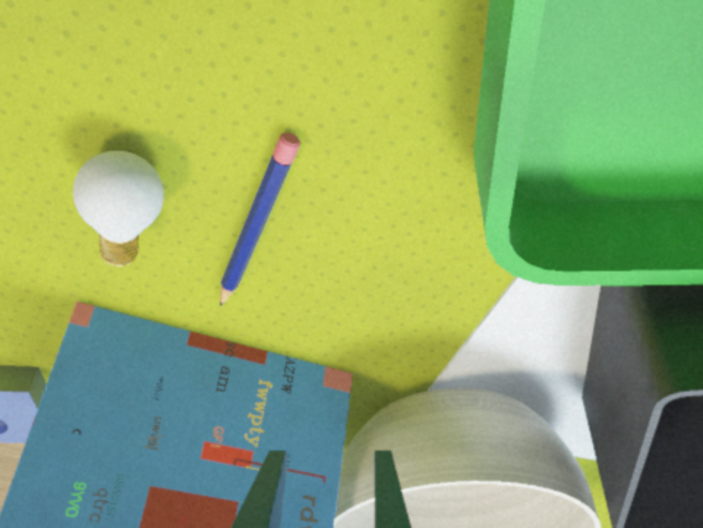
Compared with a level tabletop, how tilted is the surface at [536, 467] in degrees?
86°.
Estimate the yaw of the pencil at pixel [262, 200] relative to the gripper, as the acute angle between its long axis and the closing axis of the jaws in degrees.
67°.
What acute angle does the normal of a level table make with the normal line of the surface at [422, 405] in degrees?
59°.
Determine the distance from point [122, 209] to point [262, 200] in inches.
1.9 inches.
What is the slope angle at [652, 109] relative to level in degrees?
0°.
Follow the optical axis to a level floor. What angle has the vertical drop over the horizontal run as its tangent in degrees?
43°.
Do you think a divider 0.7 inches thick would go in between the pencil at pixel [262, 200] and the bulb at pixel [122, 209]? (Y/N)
Y.
